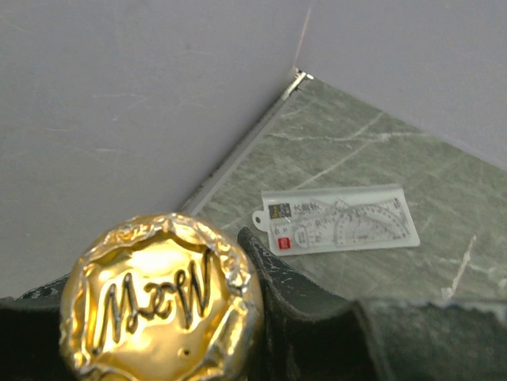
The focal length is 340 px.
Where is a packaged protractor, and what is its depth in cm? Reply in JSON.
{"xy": [337, 220], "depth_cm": 40.4}
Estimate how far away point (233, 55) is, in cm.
33.8
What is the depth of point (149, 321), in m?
0.06
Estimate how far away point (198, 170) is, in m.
0.42
